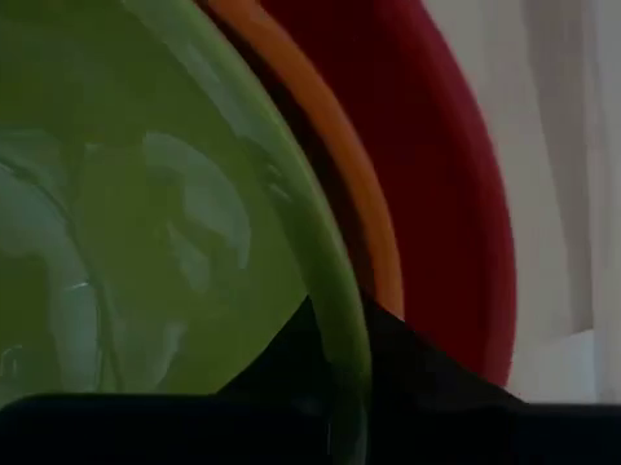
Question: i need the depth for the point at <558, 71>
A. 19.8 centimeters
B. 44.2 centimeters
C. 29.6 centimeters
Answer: A

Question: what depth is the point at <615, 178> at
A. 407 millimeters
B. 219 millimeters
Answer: B

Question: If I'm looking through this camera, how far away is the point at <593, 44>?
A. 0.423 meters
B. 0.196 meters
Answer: B

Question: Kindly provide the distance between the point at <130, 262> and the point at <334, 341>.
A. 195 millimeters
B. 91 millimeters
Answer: B

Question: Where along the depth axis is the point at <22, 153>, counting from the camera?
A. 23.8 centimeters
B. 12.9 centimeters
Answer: B

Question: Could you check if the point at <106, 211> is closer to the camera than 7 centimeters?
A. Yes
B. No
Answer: B

